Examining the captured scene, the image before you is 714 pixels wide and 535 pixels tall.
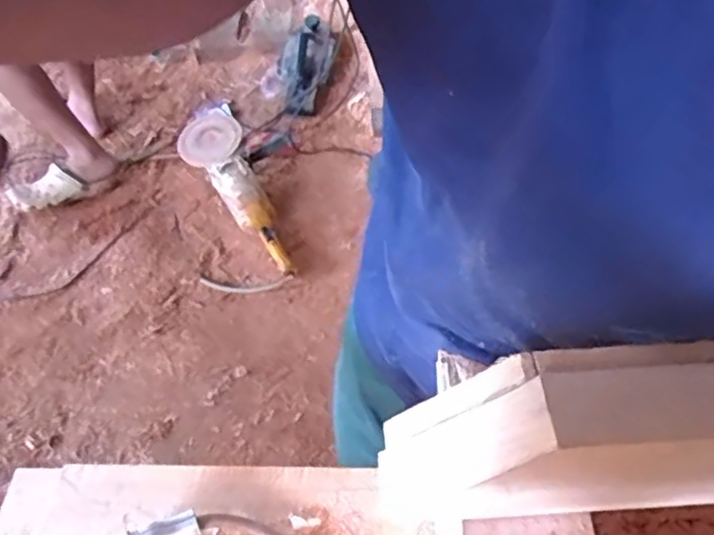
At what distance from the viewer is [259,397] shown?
4.720 ft

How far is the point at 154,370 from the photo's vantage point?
1518 millimetres

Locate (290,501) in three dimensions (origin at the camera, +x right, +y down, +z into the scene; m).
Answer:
(-0.043, 0.154, 0.418)

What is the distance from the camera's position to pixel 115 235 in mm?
1801

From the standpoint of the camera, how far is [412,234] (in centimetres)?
35.0

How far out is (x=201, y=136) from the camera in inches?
70.06

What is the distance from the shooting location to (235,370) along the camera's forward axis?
148.0 centimetres

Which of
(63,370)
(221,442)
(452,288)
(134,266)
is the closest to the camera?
(452,288)

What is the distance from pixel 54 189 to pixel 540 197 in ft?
6.279

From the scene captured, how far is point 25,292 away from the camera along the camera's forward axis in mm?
1676

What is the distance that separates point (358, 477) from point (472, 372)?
0.146 metres

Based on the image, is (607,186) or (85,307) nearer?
(607,186)

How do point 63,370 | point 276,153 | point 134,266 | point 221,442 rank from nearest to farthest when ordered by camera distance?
point 221,442 < point 63,370 < point 134,266 < point 276,153

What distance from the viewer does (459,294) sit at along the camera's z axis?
11.98 inches

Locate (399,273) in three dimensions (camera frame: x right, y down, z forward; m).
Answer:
(0.025, 0.003, 0.367)

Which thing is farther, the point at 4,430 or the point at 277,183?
the point at 277,183

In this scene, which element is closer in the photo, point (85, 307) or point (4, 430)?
point (4, 430)

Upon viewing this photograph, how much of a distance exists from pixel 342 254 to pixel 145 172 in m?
0.696

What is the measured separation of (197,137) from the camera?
1.773 meters

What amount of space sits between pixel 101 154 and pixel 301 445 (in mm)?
976

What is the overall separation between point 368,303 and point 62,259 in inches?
58.71

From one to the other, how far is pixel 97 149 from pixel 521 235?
1.695 m

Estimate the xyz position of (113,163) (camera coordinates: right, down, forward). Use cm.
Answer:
(-71.2, -30.6, 188.4)
